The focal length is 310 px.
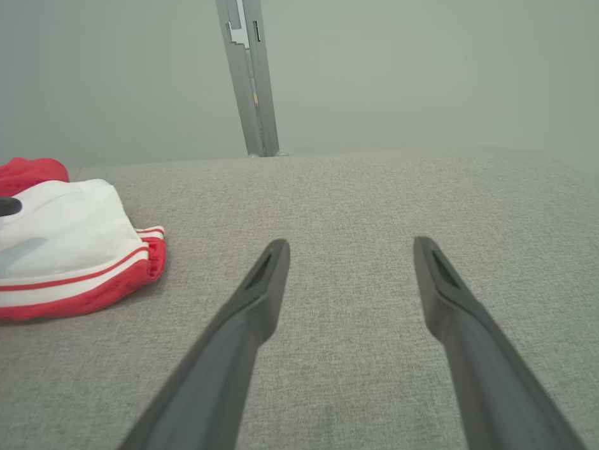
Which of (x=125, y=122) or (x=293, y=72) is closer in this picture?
(x=293, y=72)

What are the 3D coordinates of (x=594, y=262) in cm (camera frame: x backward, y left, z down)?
(-22.0, -23.5, 3.1)

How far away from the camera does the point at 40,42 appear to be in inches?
24.74

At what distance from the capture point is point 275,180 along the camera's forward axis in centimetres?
36.6

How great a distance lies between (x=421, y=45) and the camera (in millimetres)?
613

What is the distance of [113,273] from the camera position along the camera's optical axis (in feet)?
0.748

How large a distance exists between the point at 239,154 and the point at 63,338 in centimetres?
59.9

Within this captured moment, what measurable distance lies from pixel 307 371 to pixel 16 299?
0.195 metres

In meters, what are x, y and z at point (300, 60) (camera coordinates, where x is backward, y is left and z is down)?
(-0.642, -0.001, -0.336)

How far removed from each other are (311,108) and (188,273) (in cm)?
55.0

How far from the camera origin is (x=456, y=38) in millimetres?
603

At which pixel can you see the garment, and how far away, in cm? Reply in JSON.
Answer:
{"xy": [54, 250], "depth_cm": 23.3}

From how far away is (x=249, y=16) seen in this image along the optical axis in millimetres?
600

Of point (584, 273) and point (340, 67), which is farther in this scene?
point (340, 67)

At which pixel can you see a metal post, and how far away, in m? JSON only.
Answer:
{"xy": [251, 70], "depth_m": 0.657}

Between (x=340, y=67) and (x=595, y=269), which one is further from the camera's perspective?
(x=340, y=67)

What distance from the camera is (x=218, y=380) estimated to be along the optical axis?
2.56 inches

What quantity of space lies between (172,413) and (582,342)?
23.2cm

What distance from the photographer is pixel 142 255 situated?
22.7cm
